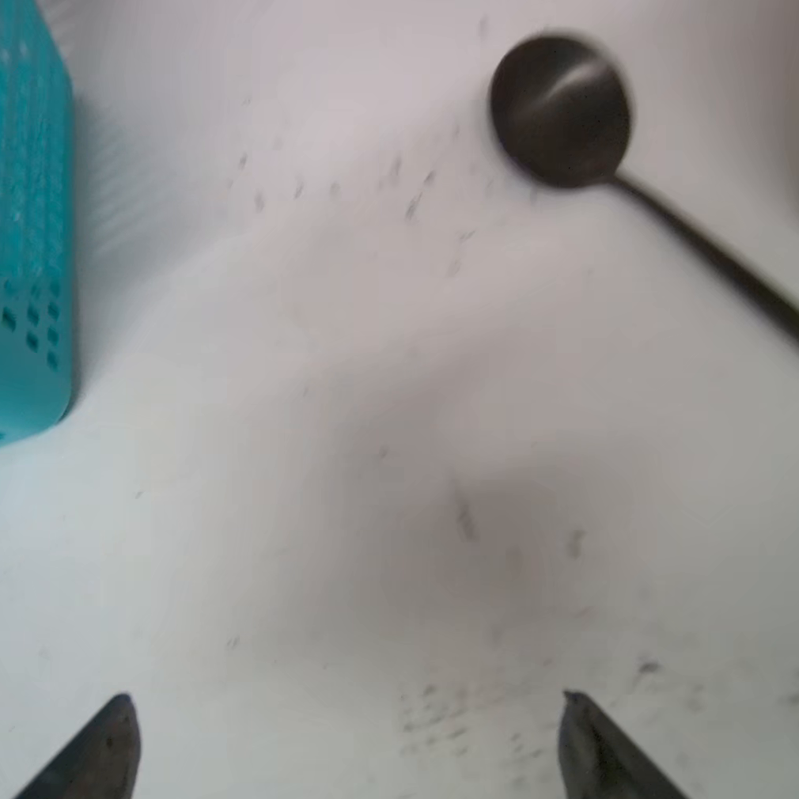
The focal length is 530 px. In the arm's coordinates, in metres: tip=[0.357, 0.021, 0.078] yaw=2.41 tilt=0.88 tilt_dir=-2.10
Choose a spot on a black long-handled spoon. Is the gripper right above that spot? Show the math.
Black long-handled spoon: at (561, 111)
Where the gripper would land: (405, 697)
Offset right in the image ~ 0.066 m
Offset up in the image ~ 0.178 m
Image right, in the arm's axes = (cos(yaw), sin(yaw)) = (cos(2.41), sin(2.41)) = (-0.744, 0.668)
Image up, in the arm's axes = (-sin(yaw), cos(yaw)) = (-0.668, -0.744)
Move = offset right * image right + offset up * image up = 0.066 * (-0.744, 0.668) + 0.178 * (-0.668, -0.744) = (-0.168, -0.088) m
Goal = tip + move = (0.357, 0.021) + (-0.168, -0.088) = (0.189, -0.067) m
Distance to move = sqrt((-0.168)**2 + (-0.088)**2) = 0.190 m
Lined up (within 0.02 m)? 0.190 >= 0.02, so no
